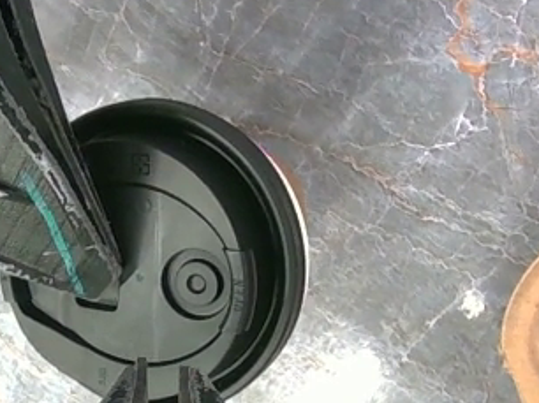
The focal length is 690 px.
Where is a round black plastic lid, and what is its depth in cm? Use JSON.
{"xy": [206, 226], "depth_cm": 17.1}
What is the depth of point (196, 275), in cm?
17.5
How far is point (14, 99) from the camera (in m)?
0.134
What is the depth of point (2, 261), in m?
0.170
